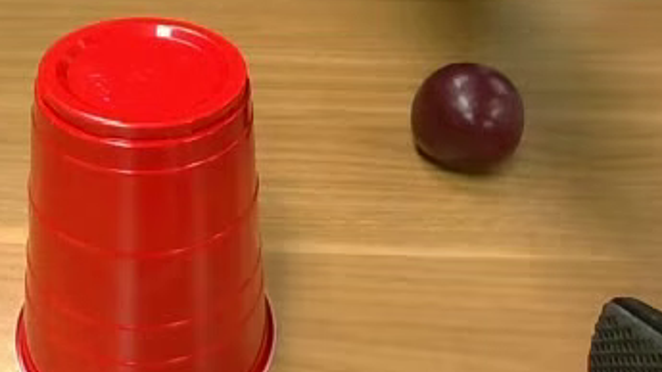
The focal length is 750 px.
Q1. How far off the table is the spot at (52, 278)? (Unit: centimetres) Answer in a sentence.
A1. Its height is 5.7 centimeters.

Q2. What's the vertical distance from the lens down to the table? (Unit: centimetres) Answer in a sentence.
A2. It's 22.9 centimeters up.

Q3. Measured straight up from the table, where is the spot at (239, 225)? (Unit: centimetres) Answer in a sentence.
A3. Its height is 7.1 centimeters.

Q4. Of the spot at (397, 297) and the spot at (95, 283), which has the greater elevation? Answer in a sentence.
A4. It's the spot at (95, 283).

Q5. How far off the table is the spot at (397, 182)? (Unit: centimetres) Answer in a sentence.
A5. Its height is 0.0 centimeters.

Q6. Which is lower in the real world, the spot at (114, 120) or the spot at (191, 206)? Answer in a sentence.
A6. It's the spot at (191, 206).

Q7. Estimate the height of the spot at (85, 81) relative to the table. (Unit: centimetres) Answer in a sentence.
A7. It's 11.3 centimeters up.

